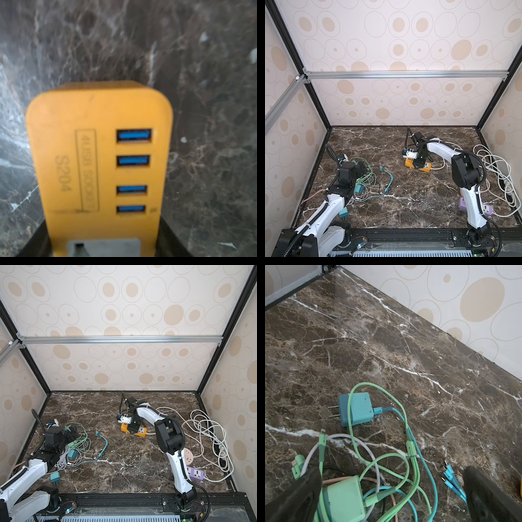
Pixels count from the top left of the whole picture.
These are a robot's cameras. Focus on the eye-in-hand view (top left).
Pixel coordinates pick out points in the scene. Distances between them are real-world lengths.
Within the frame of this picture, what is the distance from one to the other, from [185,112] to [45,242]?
0.097 m

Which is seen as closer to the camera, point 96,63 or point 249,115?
point 96,63

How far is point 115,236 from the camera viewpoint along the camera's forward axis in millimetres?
64

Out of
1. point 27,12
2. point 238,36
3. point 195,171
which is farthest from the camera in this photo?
point 195,171

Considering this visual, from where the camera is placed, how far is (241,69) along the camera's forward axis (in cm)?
9.3

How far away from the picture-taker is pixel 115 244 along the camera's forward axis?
65mm

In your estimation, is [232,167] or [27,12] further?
[232,167]

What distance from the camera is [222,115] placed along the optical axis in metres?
0.100

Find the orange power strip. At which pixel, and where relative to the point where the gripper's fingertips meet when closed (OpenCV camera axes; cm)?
[99,155], offset (0.7, -4.0, -4.3)

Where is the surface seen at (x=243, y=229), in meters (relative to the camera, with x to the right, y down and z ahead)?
(0.089, 0.075, 0.133)

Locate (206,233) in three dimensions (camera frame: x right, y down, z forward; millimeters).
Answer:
(61, 79, 129)

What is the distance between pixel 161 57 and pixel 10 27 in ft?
0.268

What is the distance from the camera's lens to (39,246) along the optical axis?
0.055 m

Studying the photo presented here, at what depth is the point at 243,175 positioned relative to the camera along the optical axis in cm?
11.7

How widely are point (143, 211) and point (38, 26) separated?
0.098m

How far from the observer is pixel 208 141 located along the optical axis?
0.340 ft

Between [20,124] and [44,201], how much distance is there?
5.1 cm

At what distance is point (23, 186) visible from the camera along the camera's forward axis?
3.56 inches
